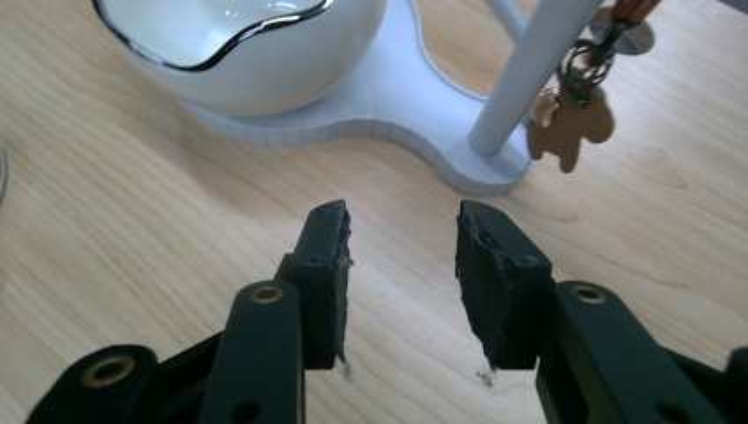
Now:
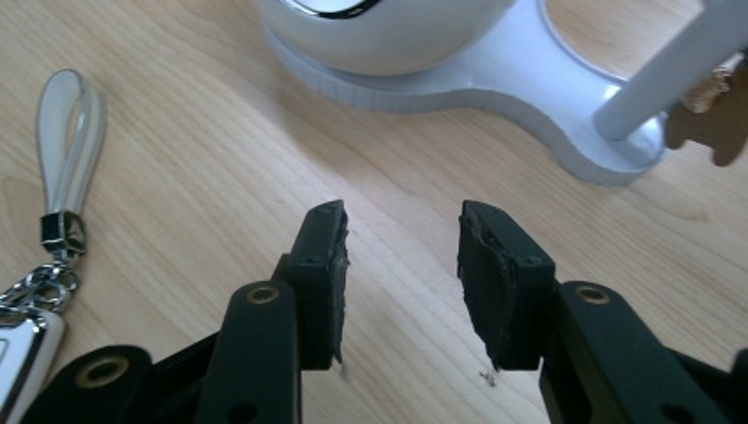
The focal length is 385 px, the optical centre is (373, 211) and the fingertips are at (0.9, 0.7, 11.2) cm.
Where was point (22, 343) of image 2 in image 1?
out of view
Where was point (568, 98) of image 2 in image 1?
[444, 120]
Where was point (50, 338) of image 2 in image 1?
out of view
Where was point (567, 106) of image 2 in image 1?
[443, 128]
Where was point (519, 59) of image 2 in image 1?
[400, 88]
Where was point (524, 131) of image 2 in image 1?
[411, 153]
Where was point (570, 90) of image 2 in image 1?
[445, 114]
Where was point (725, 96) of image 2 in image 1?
[558, 112]
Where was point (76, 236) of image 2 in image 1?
out of view
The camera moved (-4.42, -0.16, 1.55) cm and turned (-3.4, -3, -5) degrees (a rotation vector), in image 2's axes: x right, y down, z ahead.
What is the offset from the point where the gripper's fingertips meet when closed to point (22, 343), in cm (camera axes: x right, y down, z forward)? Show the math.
In image 1: out of view, so can't triangulate
Depth ≈ 14.3 cm
Right of the camera ≈ -13.2 cm
Down from the camera ≈ 4.9 cm
Offset = (right, down, depth) - fingertips = (-13.2, 4.9, 14.3) - (0.9, 0.7, 11.2) = (-14.1, 4.2, 3.1) cm
Would the fingertips close on that exact spot? no
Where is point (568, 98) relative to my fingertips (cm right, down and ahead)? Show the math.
In image 1: (444, 120)
Lens distortion: small
Without the rotation = (444, 120) rotated by (3.4, 3, 5) degrees = (475, 102)
Parallax in x = 475 - 568 = -93 px
Pixels from centre = 475 - 373 = 102 px
Depth = (focal length × move right - pixels from centre × move ahead) / parallax = (385 × (-4.42) - 102 × 1.55) / (-93) = (-1701.7 - 158.1) / (-93) = -1859.8 / (-93) = 20.0 cm
Right of the camera ≈ 10.3 cm
Down from the camera ≈ -5.9 cm
Offset = (right, down, depth) - fingertips = (10.3, -5.9, 20.0) - (0.9, 0.7, 11.2) = (9.4, -6.6, 8.8) cm
Would the fingertips close on that exact spot? no
